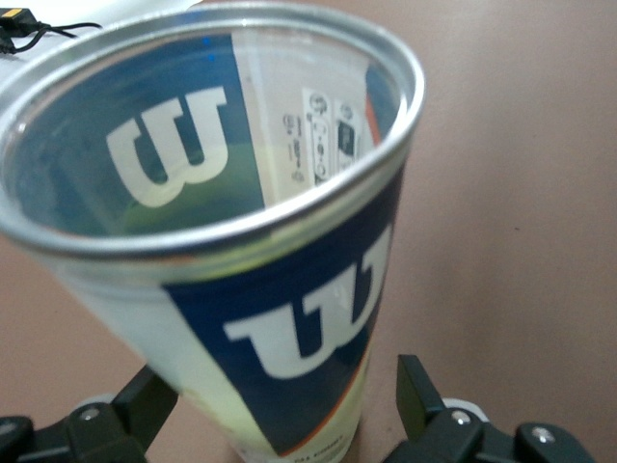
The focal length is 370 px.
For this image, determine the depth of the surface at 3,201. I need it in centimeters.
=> 6.9 centimeters
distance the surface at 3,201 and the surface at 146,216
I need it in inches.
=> 1.9 inches
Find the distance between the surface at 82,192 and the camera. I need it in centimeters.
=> 9.7 centimeters
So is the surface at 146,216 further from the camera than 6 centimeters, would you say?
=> yep
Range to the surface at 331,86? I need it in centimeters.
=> 10.1 centimeters
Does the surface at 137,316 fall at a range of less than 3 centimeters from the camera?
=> nope
